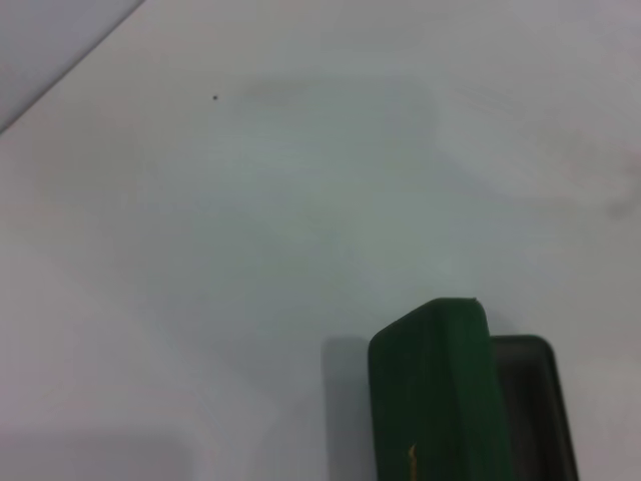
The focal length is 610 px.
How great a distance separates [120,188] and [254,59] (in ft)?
0.329

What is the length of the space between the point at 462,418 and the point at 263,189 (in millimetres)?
156

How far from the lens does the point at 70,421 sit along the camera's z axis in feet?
0.839

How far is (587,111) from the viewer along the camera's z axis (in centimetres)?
32.5

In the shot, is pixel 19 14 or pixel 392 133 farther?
pixel 392 133

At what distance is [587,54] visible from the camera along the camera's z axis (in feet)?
1.115

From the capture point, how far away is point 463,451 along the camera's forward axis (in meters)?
0.182

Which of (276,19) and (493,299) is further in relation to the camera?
(276,19)

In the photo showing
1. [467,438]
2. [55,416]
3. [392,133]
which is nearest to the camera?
[467,438]

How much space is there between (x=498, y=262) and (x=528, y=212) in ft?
0.104

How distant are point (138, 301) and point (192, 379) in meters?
0.044

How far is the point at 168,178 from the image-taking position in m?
0.300

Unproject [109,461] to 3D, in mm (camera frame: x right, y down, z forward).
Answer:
(-83, 89, 251)

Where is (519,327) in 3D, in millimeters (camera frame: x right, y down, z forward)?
(93, 38, 279)

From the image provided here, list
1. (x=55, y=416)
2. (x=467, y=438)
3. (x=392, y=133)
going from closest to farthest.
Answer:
(x=467, y=438) → (x=55, y=416) → (x=392, y=133)

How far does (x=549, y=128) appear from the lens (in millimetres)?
320

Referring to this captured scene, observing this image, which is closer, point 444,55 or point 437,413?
point 437,413

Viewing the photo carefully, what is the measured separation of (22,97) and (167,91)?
0.070 metres

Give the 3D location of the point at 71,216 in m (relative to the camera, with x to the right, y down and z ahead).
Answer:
(-0.114, -0.012, 0.290)

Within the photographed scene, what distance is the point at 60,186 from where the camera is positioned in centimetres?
29.5

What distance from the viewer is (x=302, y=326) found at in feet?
0.902

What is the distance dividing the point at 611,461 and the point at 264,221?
0.184 meters

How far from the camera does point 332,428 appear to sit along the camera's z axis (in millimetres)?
259
